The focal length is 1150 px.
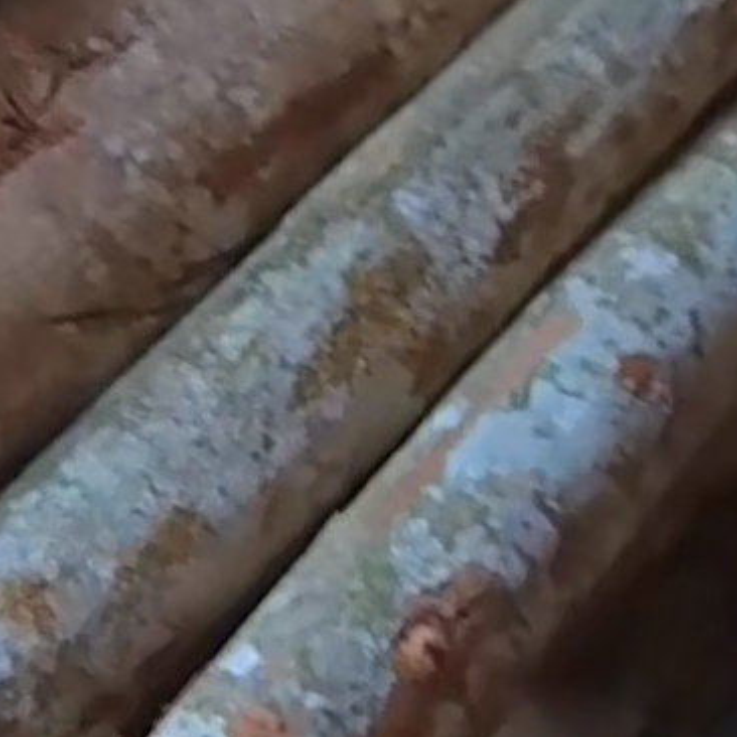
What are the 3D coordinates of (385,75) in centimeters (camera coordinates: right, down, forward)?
(1.0, -17.4, 73.5)

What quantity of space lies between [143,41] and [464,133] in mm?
190

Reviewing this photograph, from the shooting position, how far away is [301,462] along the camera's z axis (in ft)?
2.094

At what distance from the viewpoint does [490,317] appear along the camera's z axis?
0.694 m

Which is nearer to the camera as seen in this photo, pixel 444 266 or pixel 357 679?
pixel 357 679

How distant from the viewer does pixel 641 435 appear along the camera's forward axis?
651 mm

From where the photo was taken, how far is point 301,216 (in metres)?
0.681

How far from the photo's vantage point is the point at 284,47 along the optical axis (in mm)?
700

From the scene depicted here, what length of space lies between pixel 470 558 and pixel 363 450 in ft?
0.367

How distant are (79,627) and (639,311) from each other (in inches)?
14.29

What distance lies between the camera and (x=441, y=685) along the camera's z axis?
55.0 cm

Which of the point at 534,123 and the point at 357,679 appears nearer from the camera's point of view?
the point at 357,679

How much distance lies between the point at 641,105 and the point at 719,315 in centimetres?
14.1

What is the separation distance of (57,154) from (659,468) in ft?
1.261

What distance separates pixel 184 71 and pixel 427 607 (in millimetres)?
337

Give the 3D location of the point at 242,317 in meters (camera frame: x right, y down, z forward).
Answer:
(-0.070, -0.026, 0.645)

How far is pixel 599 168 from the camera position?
0.730 meters

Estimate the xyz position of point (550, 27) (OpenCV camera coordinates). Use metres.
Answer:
(0.109, -0.201, 0.733)

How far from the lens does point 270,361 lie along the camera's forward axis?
25.18 inches

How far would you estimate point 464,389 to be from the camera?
2.198 ft
